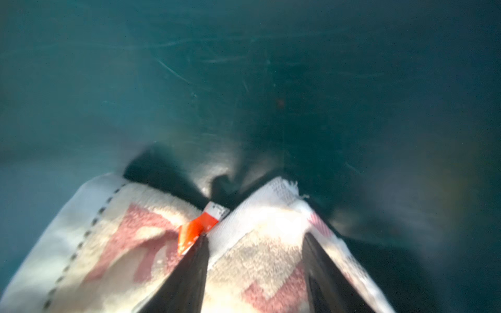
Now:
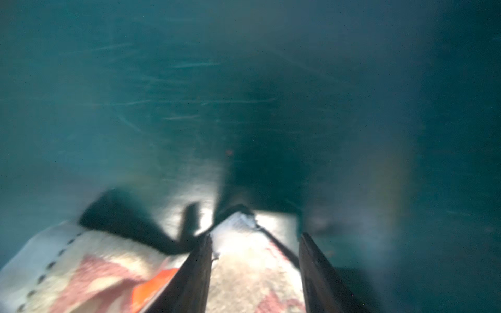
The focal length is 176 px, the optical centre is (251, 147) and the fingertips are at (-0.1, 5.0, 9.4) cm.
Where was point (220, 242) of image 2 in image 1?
[259, 207]
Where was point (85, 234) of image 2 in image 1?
[129, 185]
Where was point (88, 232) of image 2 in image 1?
[131, 183]
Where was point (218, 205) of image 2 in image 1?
[261, 165]
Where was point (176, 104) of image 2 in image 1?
[219, 42]
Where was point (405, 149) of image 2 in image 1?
out of view
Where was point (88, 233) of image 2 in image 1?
[132, 184]
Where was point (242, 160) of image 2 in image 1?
[294, 113]
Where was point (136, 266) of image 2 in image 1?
[176, 219]
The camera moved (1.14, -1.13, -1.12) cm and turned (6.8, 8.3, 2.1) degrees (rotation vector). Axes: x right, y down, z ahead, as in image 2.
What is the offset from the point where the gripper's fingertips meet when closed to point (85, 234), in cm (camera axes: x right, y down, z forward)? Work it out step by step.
In image 1: (129, 185)
Lens distortion: small, but non-square pixels can throw off triangulation
Depth by eye ≈ 9.0 cm
Right of the camera ≈ -8.5 cm
Down from the camera ≈ 4.2 cm
From the fingertips = (right, down, depth) − fingertips = (-8.5, 4.2, 9.0) − (-0.1, 5.0, 9.4) = (-8.4, -0.8, -0.4) cm
Between the fingers? no
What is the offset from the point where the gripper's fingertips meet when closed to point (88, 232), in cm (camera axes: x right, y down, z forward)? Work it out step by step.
In image 1: (131, 183)
Lens distortion: small, but non-square pixels can throw off triangulation
Depth by eye ≈ 9.2 cm
Right of the camera ≈ -8.6 cm
Down from the camera ≈ 4.2 cm
From the fingertips = (right, down, depth) − fingertips = (-8.6, 4.2, 9.2) − (-0.1, 5.0, 9.4) = (-8.5, -0.8, -0.2) cm
Between the fingers? no
